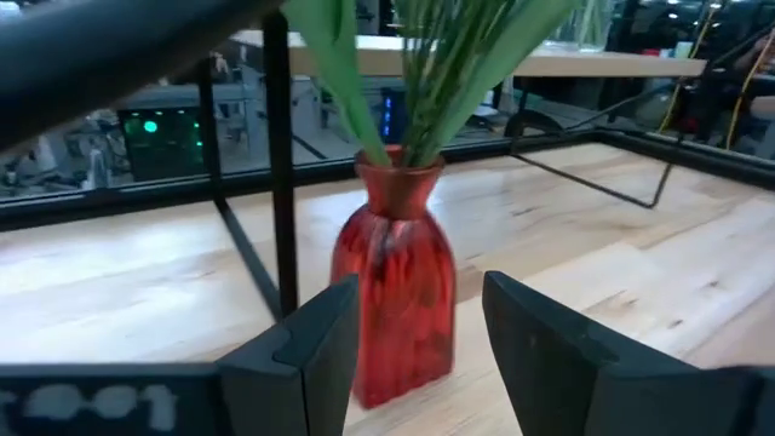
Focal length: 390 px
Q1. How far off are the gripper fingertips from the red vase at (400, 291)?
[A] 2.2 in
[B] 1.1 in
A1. [A] 2.2 in

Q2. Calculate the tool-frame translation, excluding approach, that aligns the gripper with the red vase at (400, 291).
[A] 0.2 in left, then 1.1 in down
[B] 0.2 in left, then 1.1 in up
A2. [A] 0.2 in left, then 1.1 in down

